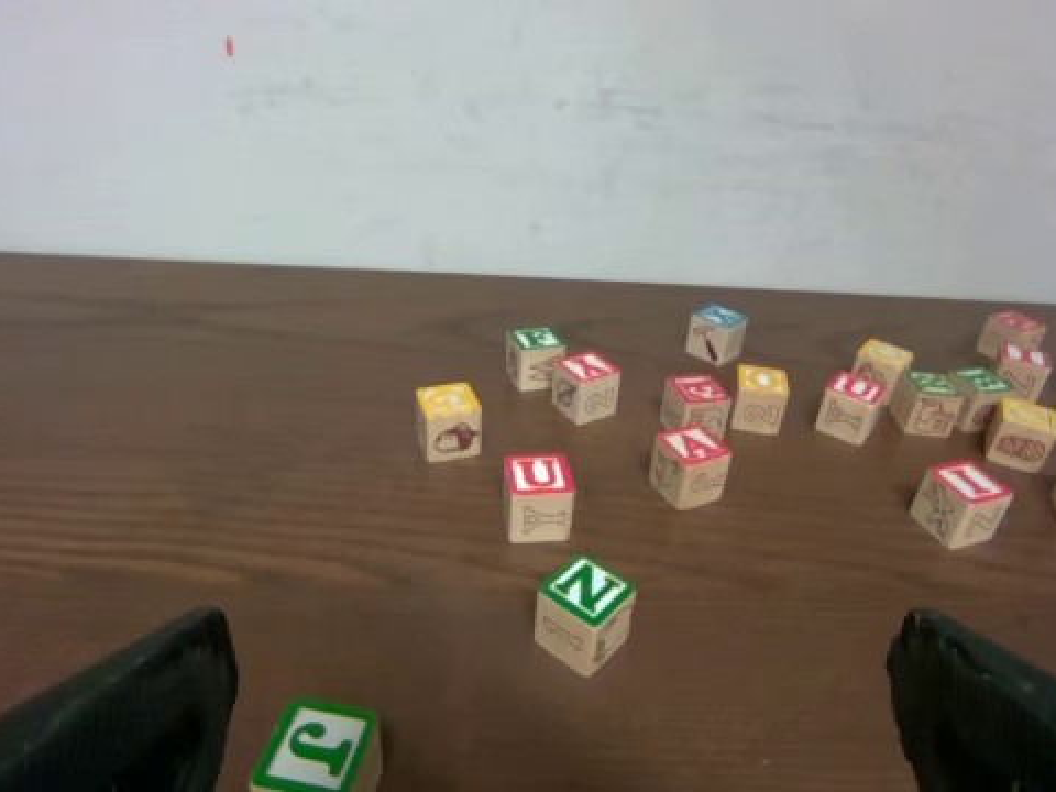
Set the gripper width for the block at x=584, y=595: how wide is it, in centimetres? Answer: 4.1 centimetres.
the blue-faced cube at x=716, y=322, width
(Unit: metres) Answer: 0.040 metres.
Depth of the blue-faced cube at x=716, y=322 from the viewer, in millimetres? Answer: 498 millimetres.
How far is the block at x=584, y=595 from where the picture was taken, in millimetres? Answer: 279 millimetres.
